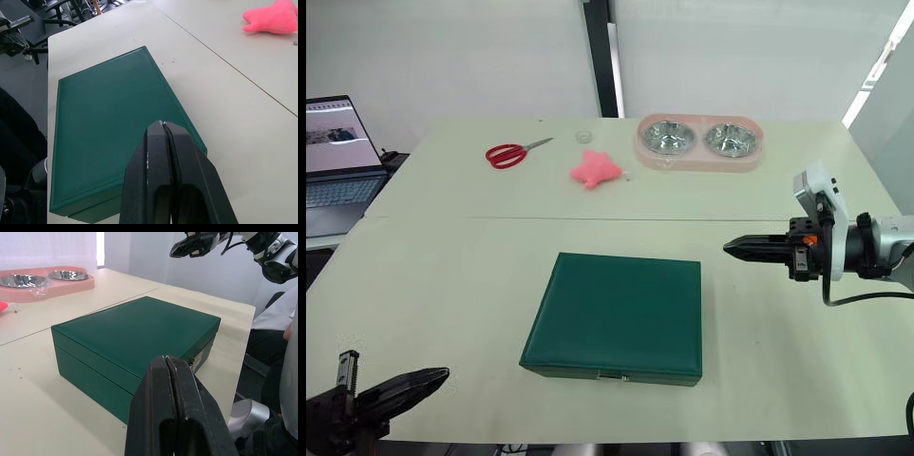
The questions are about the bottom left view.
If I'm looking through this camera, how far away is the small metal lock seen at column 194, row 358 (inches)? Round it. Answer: 10
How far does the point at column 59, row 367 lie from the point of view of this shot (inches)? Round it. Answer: 10
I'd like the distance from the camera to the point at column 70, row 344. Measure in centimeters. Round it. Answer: 23
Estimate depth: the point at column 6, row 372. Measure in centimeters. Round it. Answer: 27
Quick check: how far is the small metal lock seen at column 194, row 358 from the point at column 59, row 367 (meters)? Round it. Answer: 0.20
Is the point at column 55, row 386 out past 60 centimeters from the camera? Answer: no
